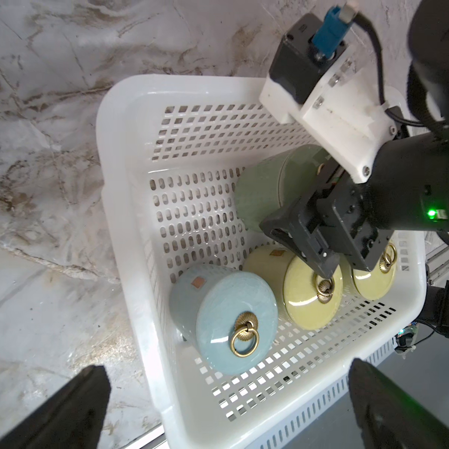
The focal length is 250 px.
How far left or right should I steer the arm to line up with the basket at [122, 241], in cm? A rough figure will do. Left 7 cm
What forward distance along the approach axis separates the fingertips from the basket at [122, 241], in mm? 74 mm
